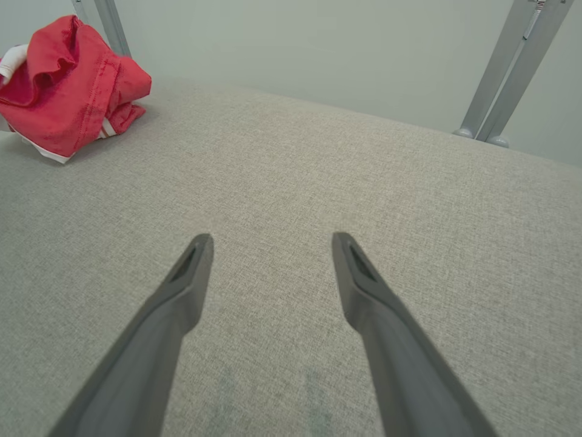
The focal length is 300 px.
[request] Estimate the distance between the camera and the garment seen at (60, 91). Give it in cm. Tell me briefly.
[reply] The depth of the garment seen at (60, 91) is 29.7 cm.
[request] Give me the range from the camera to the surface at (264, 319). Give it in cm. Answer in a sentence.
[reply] Measured from the camera, the surface at (264, 319) is 19.8 cm away.
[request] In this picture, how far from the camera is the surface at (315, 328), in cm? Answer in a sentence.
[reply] The camera is separated from the surface at (315, 328) by 19.5 cm.
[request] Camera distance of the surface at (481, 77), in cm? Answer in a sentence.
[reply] From where the picture was taken, the surface at (481, 77) is about 57.2 cm away.
